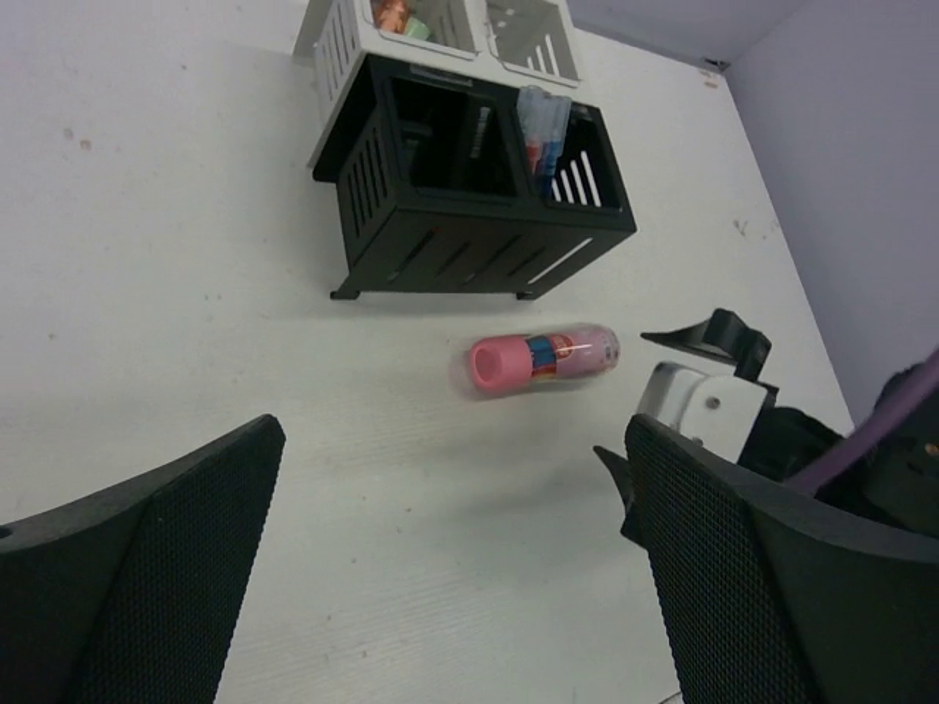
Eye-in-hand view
Where's the pink cap at <502, 364> relative to the claw, left or right?
right

how far do I still have to push forward to be even with the pink cap at <502, 364>
[cm]
about 20 centimeters

